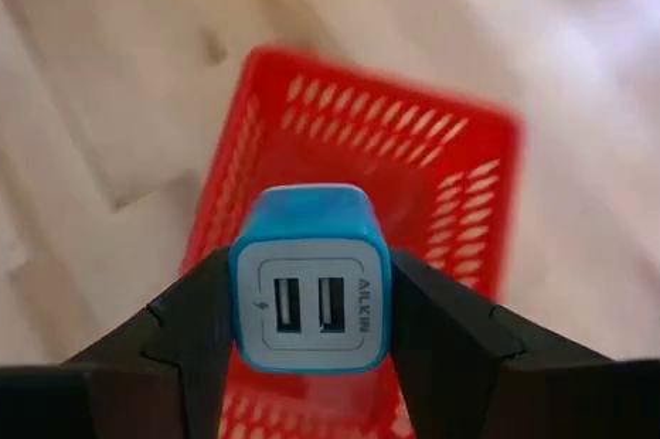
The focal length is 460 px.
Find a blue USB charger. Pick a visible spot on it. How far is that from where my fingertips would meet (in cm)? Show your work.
Where the fingertips would meet: at (315, 272), depth ≈ 10.9 cm
Blue USB charger: at (308, 279), depth ≈ 8.9 cm
Ahead = object depth - fingertip depth = 8.9 - 10.9 = -2.0 cm
Right of the fingertips ≈ -0.3 cm
Down from the fingertips ≈ -0.2 cm
Total distance = √(ahead² + right² + down²) = √((-2.0)² + (-0.3)² + (-0.2)²) = 2.0 cm
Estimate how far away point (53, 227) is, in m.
0.22
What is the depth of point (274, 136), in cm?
23.0
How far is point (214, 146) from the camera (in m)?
0.23
